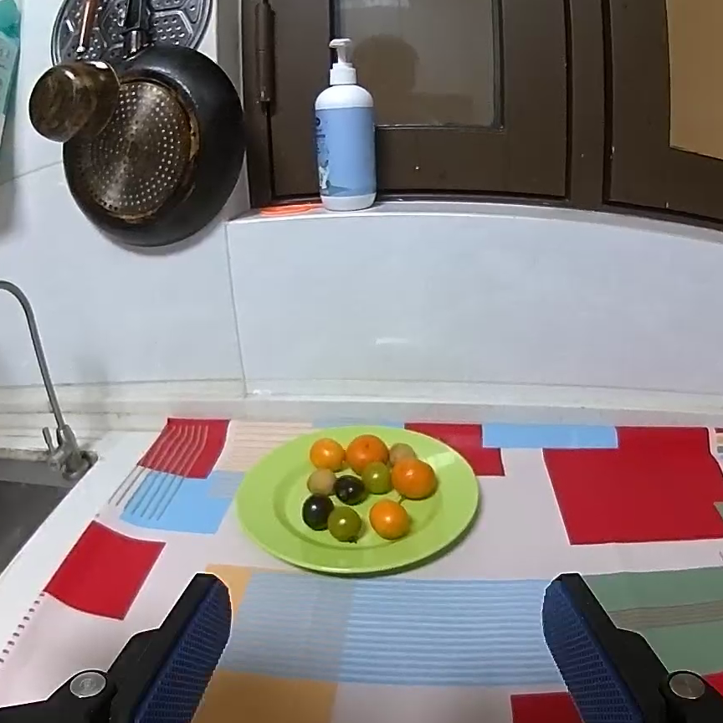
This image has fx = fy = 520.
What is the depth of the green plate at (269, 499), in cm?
46.6
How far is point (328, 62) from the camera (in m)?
0.45
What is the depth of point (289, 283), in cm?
52.1
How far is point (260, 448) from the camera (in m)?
0.56
